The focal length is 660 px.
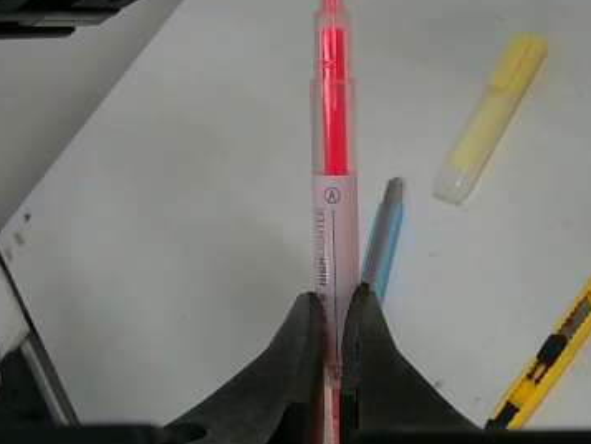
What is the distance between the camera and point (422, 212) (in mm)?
406

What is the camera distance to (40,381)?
1.882ft

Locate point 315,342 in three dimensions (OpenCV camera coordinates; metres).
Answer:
(0.004, 0.020, 0.110)

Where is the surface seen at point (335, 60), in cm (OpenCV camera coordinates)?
(0.9, -3.4, 13.8)

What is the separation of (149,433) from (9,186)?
2.644ft

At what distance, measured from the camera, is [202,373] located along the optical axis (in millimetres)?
463

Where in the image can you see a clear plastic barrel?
(328, 120)

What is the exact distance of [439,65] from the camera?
17.79 inches

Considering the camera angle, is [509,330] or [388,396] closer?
[388,396]

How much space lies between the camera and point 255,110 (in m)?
0.561

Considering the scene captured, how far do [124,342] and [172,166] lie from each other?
0.528ft

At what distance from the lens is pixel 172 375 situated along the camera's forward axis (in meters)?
0.483

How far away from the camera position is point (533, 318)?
0.331 m

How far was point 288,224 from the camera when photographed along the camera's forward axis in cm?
47.5

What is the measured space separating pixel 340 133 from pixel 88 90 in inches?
27.14

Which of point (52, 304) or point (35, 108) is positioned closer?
point (52, 304)

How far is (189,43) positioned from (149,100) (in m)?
0.070

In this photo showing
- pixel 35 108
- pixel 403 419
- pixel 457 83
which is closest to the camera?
pixel 403 419
